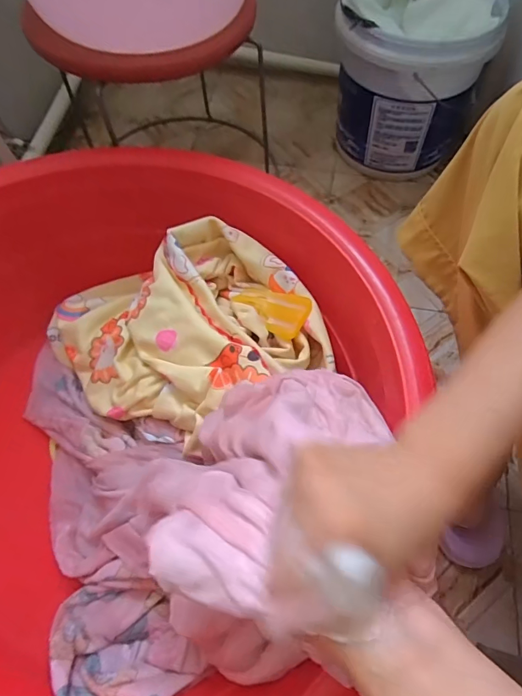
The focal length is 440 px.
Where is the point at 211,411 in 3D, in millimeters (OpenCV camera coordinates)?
(-52, 69, 486)

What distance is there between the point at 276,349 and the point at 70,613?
37.1 centimetres

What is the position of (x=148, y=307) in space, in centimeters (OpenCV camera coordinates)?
(-13.6, -5.0, 54.4)

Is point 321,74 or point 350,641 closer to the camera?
point 350,641

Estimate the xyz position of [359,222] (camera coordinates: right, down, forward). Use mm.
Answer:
(184, -233, 799)

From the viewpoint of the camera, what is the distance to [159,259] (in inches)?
22.08

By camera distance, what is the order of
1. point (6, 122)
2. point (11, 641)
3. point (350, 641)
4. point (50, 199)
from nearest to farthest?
point (350, 641), point (11, 641), point (50, 199), point (6, 122)

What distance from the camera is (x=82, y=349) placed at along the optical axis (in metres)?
0.605

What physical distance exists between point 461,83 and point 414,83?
0.267 ft

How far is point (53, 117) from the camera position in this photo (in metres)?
0.768

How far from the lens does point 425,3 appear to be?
25.33 inches

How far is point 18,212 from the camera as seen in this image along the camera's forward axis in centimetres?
58.8

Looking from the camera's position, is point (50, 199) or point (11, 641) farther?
point (50, 199)

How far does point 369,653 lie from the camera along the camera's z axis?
0.699 feet

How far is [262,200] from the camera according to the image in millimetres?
550

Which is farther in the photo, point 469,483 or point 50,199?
point 50,199

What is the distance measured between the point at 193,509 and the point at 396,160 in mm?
742

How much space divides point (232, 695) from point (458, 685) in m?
0.250

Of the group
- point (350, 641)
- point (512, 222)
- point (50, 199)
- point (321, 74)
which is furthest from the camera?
point (321, 74)

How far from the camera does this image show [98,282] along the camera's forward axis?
67.6 cm

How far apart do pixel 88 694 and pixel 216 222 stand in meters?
0.524

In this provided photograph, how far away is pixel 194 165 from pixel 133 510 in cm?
42.4

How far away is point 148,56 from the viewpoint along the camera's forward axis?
0.526 meters
